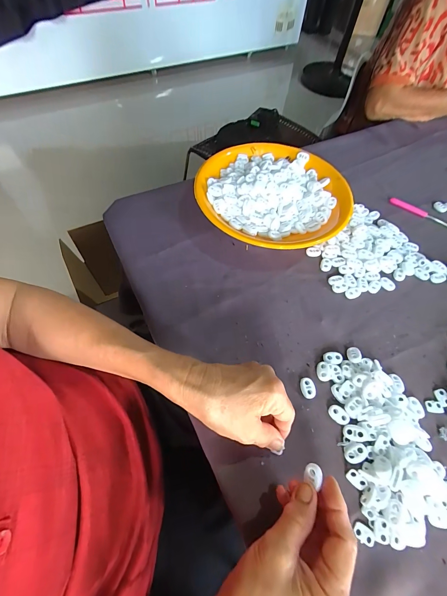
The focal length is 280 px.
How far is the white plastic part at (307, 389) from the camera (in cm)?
31.2
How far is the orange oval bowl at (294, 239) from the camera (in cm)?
44.8
